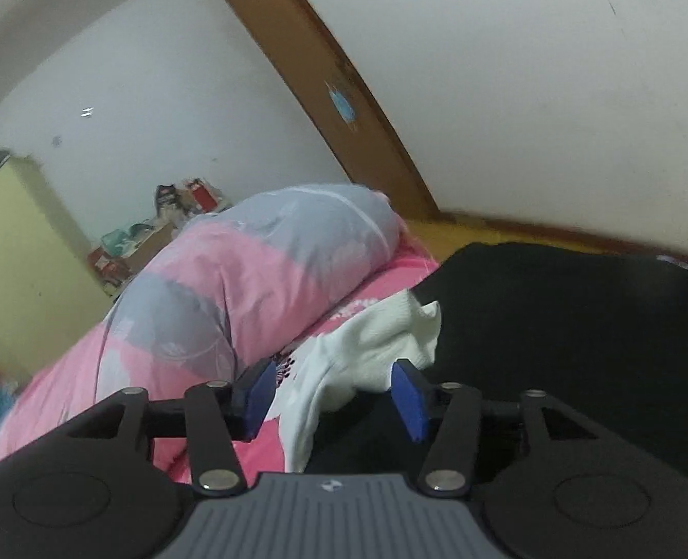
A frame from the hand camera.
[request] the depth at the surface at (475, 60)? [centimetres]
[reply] 103.2 cm.
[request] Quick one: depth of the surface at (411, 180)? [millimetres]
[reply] 1864 mm.
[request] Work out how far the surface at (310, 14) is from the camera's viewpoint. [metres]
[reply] 1.502 m.
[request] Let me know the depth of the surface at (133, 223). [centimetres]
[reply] 211.1 cm.
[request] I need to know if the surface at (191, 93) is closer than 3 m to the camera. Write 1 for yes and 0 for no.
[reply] 1
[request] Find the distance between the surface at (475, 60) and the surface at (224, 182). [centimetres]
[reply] 173.1 cm.
